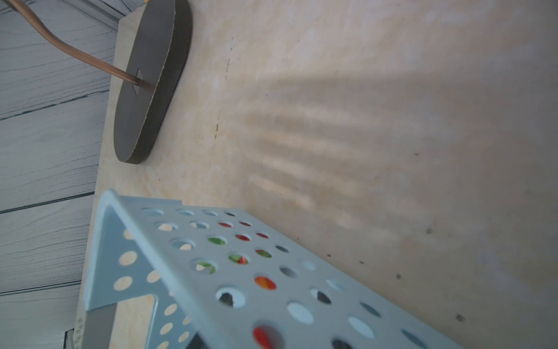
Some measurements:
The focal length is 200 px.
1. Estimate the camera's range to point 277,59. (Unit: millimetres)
That's 140 mm.
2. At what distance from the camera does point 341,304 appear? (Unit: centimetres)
The camera is 7.1 cm from point 341,304.
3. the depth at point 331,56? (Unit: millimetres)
That's 115 mm.
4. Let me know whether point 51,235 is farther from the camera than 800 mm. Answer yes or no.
No.
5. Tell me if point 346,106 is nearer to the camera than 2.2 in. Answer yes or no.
No.
